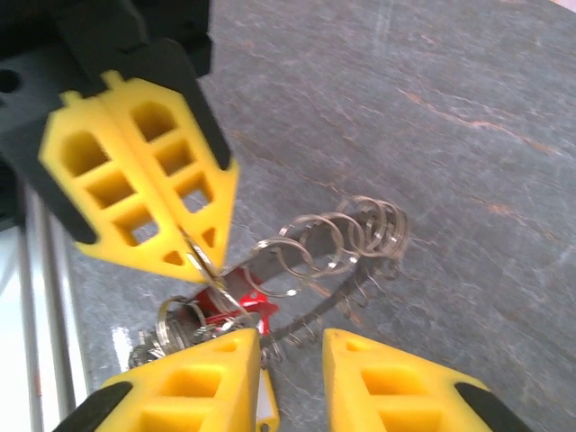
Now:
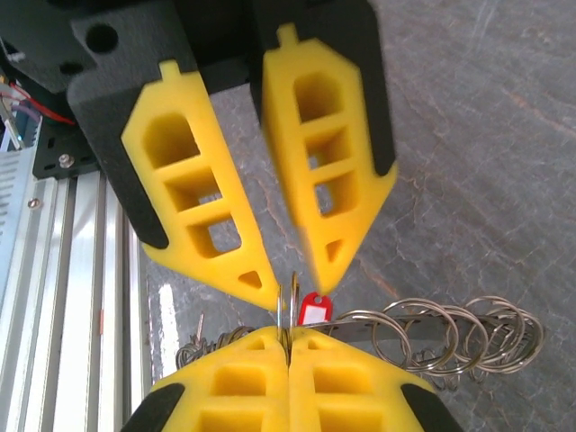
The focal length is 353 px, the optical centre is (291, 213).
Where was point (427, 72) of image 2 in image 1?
[332, 81]
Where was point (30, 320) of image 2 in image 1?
out of view
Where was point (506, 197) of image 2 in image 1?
[413, 186]
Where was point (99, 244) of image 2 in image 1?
[27, 302]
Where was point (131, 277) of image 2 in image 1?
[67, 329]
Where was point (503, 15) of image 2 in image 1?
[391, 22]
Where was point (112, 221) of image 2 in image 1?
[38, 276]
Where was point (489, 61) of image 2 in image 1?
[384, 65]
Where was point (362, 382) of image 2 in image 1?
on the gripper
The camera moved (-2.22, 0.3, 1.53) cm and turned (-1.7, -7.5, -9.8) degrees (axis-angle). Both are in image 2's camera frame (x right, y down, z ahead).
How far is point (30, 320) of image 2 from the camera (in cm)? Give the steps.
Match in image 1: out of view, so can't triangulate
Depth ≈ 26.6 cm
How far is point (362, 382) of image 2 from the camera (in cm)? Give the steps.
Match in image 1: it moves with the camera, so can't triangulate
Depth ≈ 7.0 cm
